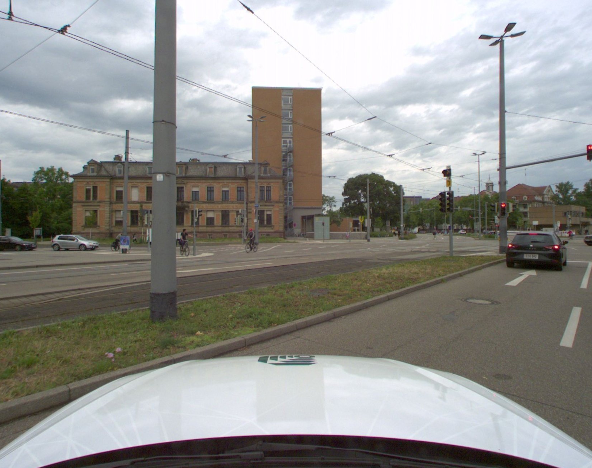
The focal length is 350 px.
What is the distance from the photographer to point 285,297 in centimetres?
714

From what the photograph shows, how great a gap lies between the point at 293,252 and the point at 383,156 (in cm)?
939

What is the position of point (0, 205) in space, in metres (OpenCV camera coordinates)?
(-47.29, -4.60, 53.50)

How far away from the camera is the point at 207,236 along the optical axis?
6000 centimetres

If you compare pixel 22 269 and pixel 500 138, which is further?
pixel 500 138

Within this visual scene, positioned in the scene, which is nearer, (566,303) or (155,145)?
(155,145)

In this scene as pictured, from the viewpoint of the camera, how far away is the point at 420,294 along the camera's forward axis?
8082 millimetres

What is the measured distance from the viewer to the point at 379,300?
7.36m

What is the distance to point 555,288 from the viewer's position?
9035 millimetres

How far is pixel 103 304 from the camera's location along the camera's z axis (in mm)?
6858

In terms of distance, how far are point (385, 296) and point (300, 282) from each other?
248 centimetres

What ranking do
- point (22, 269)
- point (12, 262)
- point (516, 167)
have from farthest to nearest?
point (516, 167) → point (12, 262) → point (22, 269)

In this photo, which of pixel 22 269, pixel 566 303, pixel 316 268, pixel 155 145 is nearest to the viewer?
pixel 155 145

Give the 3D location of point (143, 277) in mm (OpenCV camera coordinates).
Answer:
(-5003, 1370, 11185)

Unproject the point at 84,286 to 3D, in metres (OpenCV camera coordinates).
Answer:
(-5.45, 1.33, 8.77)

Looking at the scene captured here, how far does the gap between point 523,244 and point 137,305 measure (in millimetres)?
13380

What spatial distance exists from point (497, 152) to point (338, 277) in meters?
17.7

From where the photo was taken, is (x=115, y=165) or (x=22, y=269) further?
(x=115, y=165)

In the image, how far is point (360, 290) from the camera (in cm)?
792

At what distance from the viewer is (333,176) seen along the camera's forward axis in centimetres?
2597

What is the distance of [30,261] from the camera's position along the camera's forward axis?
1708 cm

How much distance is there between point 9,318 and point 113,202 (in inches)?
2327

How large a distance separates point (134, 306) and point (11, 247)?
114ft
